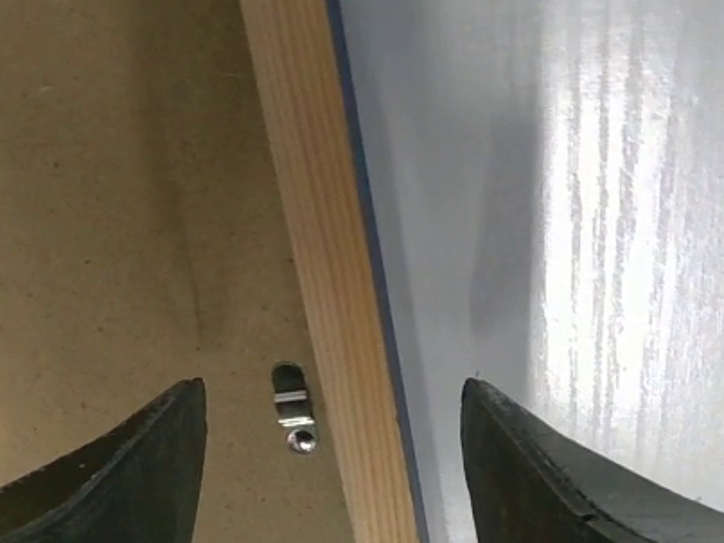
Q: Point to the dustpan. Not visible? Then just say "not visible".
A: not visible
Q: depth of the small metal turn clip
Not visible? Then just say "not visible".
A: 16.4 cm
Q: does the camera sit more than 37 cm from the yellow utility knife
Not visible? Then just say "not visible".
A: not visible
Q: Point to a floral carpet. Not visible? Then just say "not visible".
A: not visible
